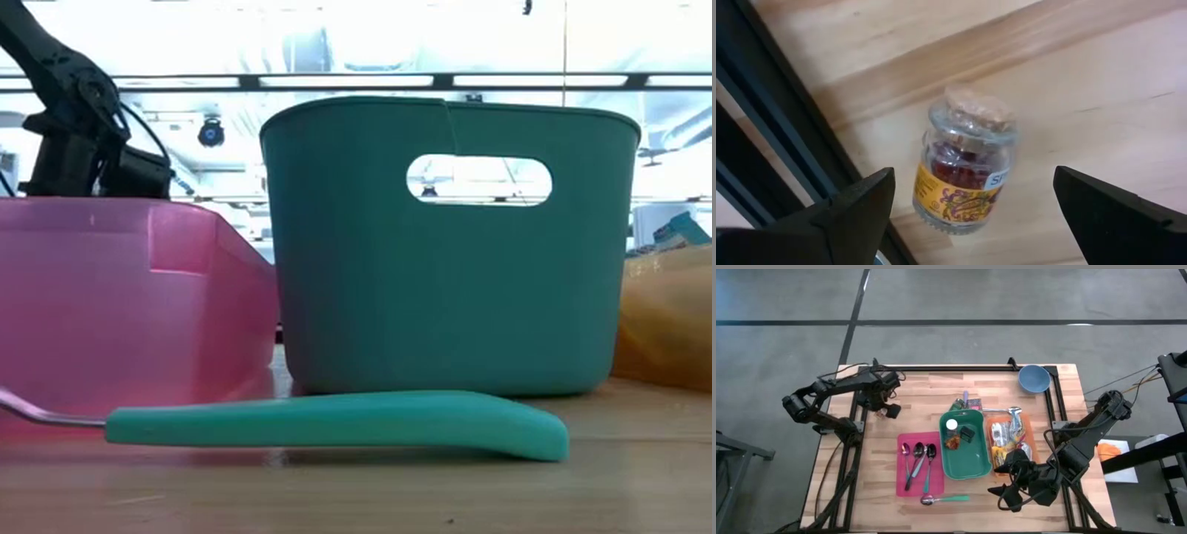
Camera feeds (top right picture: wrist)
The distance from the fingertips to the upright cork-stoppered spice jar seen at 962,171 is 1 centimetre.
